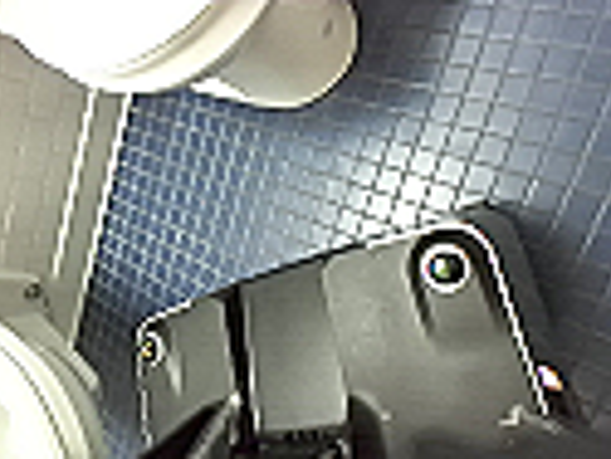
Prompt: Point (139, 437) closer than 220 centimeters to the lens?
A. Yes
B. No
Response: A. Yes

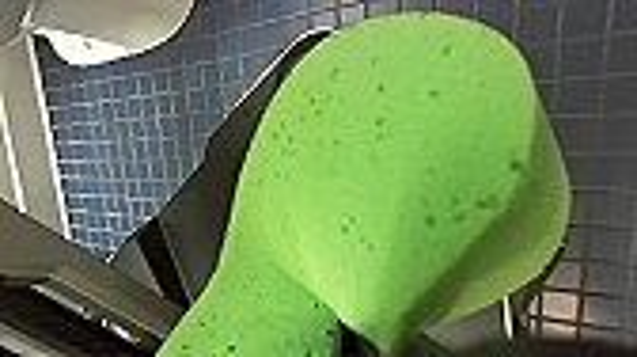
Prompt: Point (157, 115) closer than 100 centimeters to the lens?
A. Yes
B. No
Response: A. Yes

